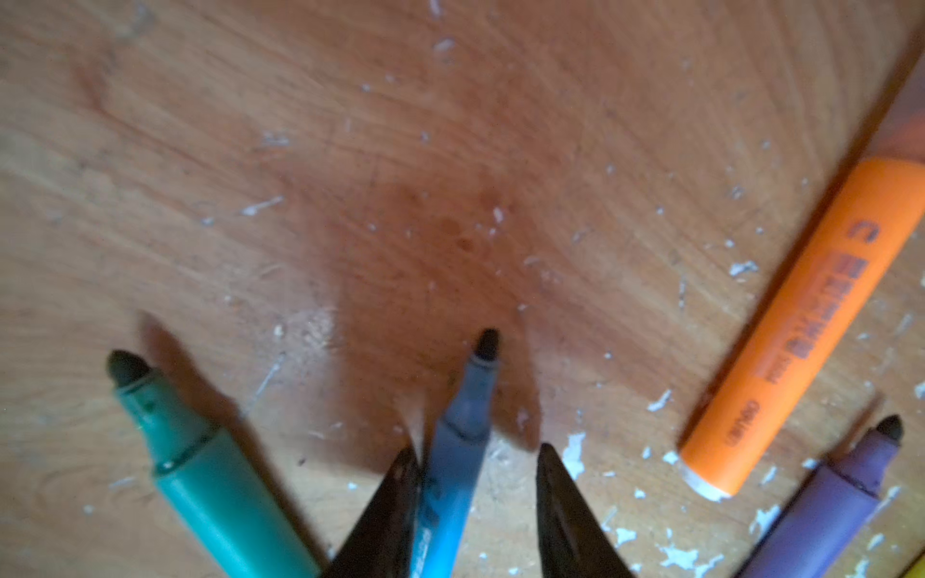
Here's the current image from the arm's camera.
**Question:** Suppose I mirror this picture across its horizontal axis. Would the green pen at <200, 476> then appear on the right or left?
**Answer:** left

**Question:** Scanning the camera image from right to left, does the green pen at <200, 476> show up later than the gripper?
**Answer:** yes

